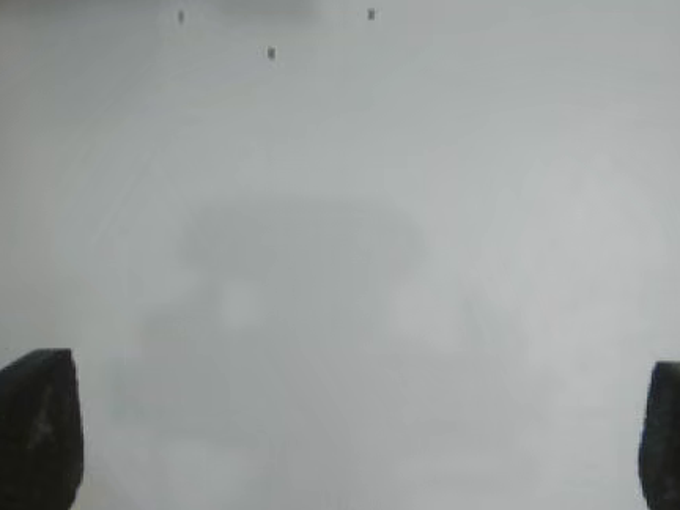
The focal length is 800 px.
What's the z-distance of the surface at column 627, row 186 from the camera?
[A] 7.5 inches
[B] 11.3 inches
B
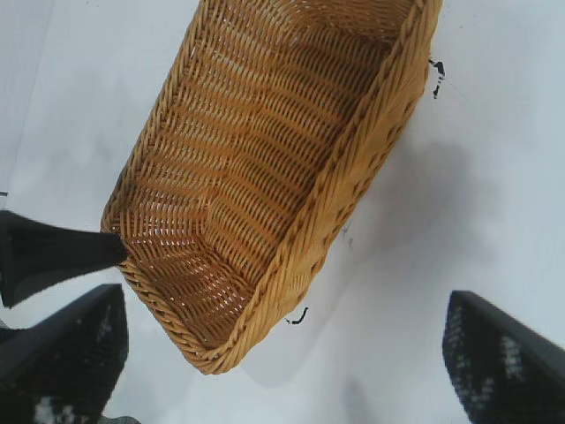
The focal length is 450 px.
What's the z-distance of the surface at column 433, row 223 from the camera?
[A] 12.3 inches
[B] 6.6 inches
A
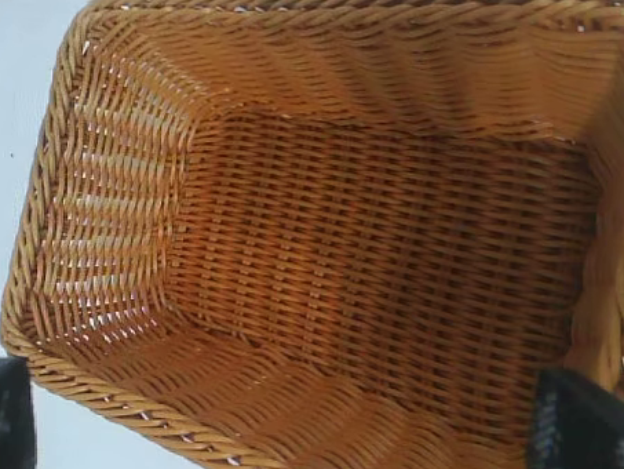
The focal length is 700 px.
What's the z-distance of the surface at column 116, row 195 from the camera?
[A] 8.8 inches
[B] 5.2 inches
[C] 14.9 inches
C
